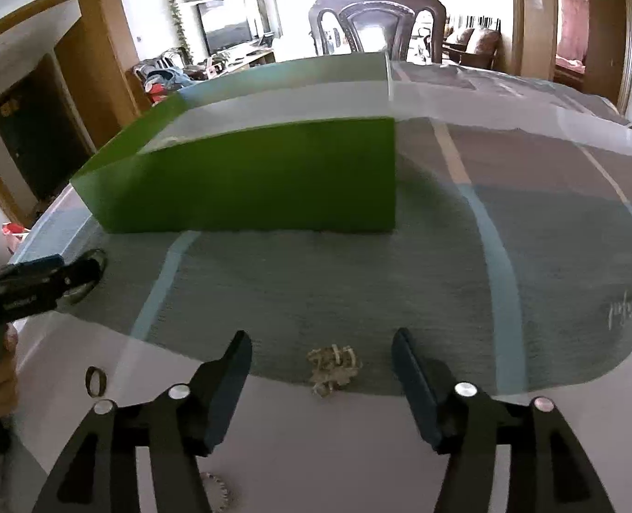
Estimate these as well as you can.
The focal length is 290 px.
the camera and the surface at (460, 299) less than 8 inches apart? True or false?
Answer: true
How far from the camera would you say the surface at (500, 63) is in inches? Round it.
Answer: approximately 59 inches
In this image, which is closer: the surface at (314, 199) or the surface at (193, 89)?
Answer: the surface at (314, 199)
